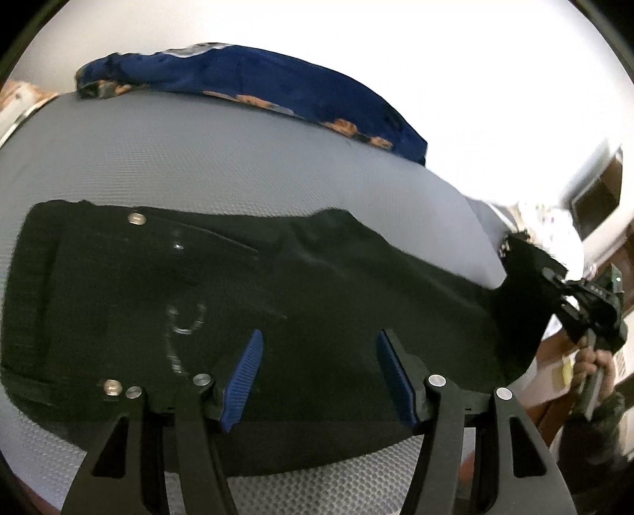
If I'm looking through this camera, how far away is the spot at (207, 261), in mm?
176mm.

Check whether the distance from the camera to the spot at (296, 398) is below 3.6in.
No.

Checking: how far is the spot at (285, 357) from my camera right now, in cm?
17.2cm.

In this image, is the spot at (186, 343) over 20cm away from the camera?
No.

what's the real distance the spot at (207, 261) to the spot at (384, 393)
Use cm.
18.2cm.

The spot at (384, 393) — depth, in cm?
18.5cm.

